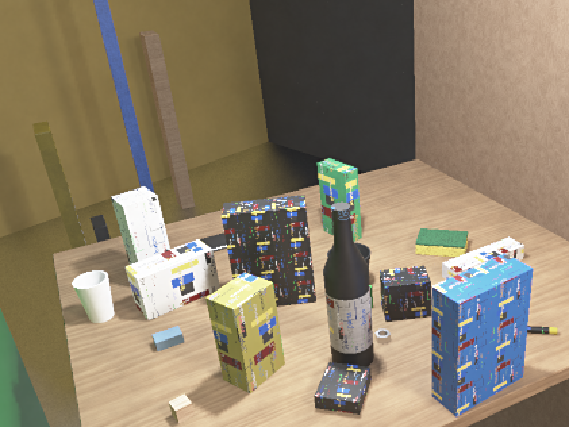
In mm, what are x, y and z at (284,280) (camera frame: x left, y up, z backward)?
(-2, -135, -1227)

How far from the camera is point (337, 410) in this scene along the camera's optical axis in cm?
96.2

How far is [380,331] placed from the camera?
1.12 m

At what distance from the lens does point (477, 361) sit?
892mm

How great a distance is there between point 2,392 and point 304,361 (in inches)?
26.02

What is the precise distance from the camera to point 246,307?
38.45 inches

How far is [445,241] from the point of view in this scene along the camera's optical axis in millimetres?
1350

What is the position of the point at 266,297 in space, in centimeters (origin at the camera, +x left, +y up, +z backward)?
(2.7, -14.0, -101.0)

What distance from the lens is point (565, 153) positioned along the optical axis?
1.29 m

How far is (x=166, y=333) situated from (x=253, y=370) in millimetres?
237

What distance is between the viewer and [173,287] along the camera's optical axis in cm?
127.5

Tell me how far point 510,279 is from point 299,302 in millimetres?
498

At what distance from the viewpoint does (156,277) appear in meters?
1.25

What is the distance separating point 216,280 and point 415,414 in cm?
55.4

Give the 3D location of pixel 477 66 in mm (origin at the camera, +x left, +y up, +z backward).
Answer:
(-485, 368, -1505)

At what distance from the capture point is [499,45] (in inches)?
55.51
